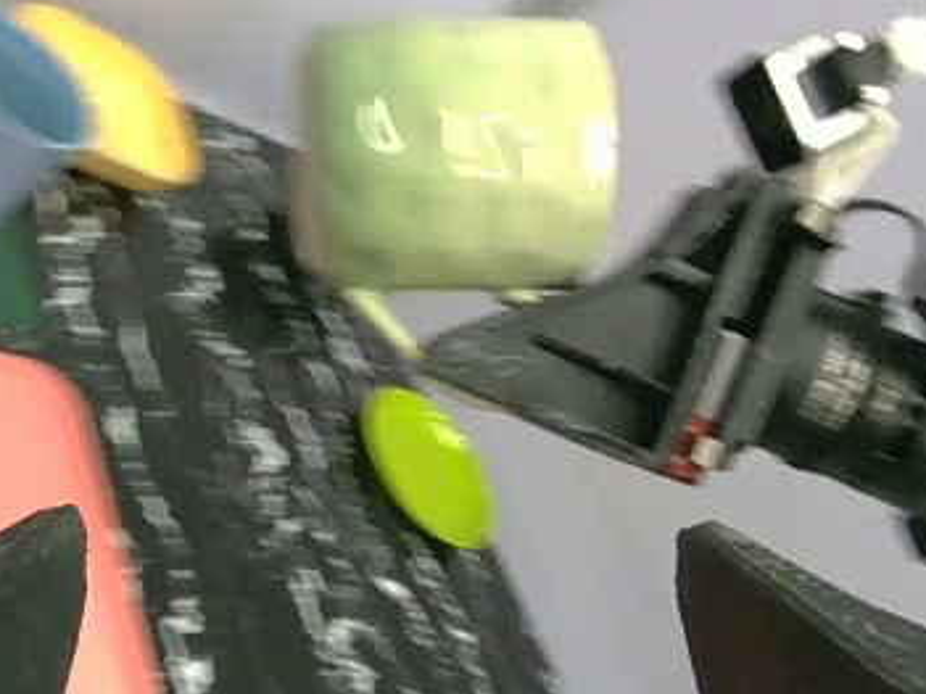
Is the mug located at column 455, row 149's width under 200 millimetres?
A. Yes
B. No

A

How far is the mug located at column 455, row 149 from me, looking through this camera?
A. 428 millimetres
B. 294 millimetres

B

